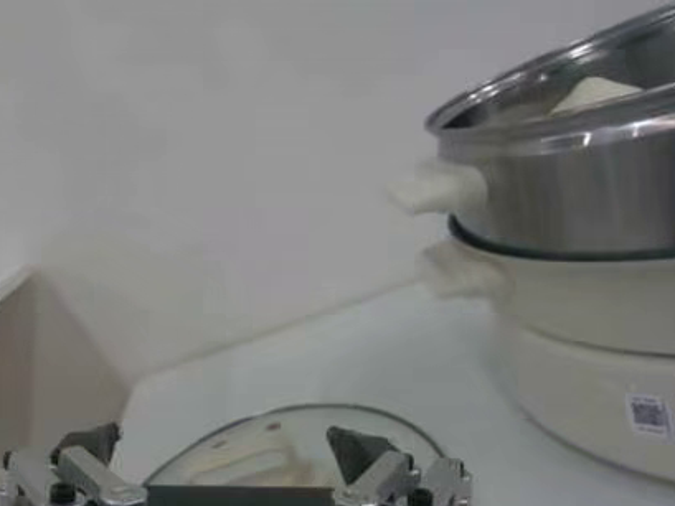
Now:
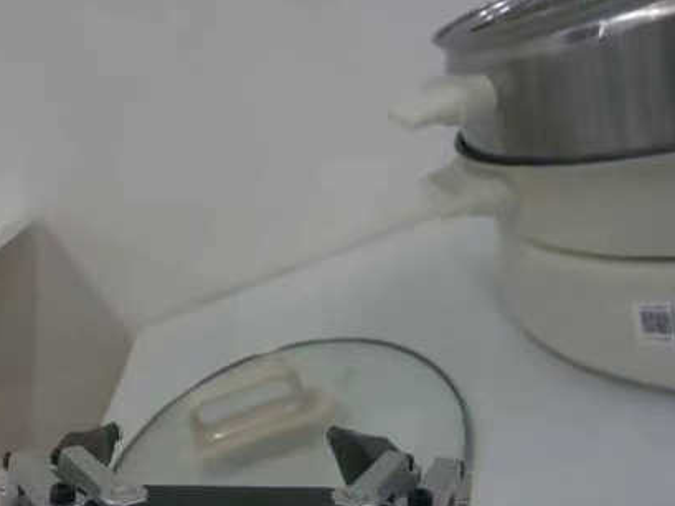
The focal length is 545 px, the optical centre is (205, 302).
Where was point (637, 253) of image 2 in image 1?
[627, 346]
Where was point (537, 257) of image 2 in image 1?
[529, 340]
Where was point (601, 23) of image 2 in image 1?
[587, 134]
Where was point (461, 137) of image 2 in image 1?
[454, 218]
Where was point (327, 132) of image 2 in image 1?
[324, 194]
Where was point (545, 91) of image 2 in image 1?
[534, 188]
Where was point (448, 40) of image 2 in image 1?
[439, 126]
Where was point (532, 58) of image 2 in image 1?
[521, 157]
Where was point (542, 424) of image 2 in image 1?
out of view
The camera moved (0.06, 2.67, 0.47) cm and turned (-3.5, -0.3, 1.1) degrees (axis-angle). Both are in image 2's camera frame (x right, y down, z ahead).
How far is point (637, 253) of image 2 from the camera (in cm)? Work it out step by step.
Match in image 1: (627, 346)
Lens distortion: small
With the camera's turn undone = (627, 346) rotated by (3.5, 0.3, -1.1) degrees = (631, 305)
Parallax in y = 305 - 253 = 52 px
Pixels from centre = 305 - 302 = 3 px
Depth = (focal length · move down - pixels from centre · move ahead) / parallax = (545 · 2.67 - 3 · 0.47) / 52 = (1455.15 - 1.41) / 52 = 1453.74 / 52 = 28.0 cm
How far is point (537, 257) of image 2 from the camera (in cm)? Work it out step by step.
Match in image 1: (529, 340)
Lens distortion: small
With the camera's turn undone = (529, 340) rotated by (3.5, 0.3, -1.1) degrees = (533, 300)
Parallax in y = 300 - 257 = 43 px
Pixels from centre = 300 - 302 = -2 px
Depth = (focal length · move down - pixels from centre · move ahead) / parallax = (545 · 2.67 - (-2) · 0.47) / 43 = (1455.15 - (-0.94)) / 43 = 1456.09 / 43 = 33.9 cm
